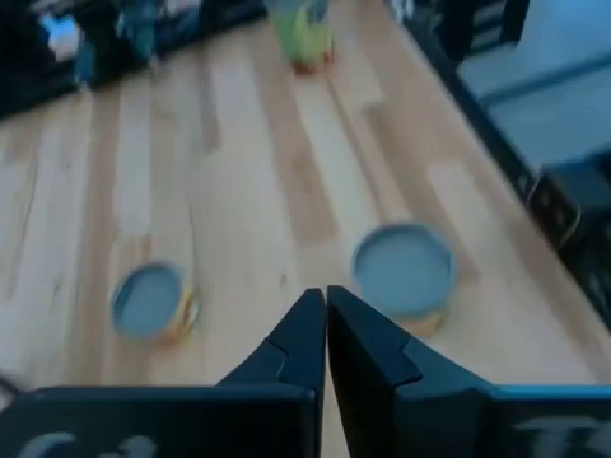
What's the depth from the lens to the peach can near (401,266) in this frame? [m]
0.271 meters

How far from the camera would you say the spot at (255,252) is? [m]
0.361 meters

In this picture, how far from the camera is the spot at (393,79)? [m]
0.436 meters

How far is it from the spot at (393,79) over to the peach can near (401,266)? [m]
0.246 meters

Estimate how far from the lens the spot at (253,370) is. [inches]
2.5 inches

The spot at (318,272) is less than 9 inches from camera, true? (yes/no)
No

